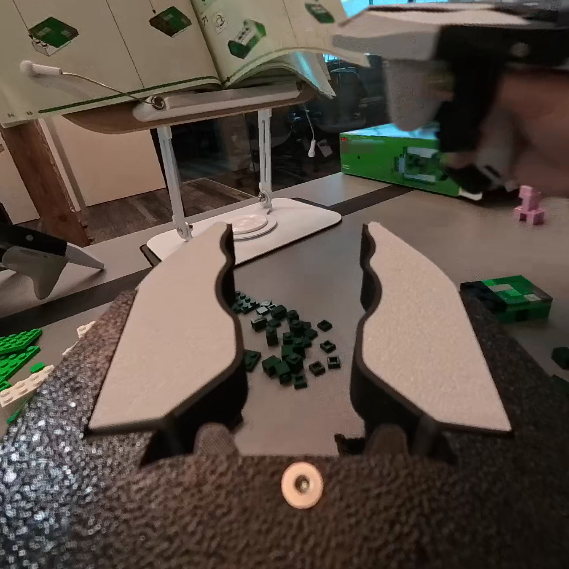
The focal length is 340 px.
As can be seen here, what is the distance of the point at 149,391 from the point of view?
0.070 meters

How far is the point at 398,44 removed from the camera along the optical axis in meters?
0.156

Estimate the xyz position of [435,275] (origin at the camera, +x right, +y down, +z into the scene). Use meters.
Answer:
(0.044, -0.003, 0.096)

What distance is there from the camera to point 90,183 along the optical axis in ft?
10.885

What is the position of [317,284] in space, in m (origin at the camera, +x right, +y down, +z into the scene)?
(0.032, -0.003, 0.314)

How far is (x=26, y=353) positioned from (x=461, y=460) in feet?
1.044

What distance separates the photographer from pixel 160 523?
0.164 feet

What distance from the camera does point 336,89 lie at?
3.568 meters

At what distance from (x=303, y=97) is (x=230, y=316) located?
0.423 meters

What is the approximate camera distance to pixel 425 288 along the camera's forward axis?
0.092 m

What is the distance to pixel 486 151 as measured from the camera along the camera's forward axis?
0.651ft

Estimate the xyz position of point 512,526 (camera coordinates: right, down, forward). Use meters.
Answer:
(0.031, 0.032, 0.048)

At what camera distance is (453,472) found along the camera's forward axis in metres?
0.054

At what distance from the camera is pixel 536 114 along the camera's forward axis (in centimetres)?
16.4

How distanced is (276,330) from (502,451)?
0.195 metres
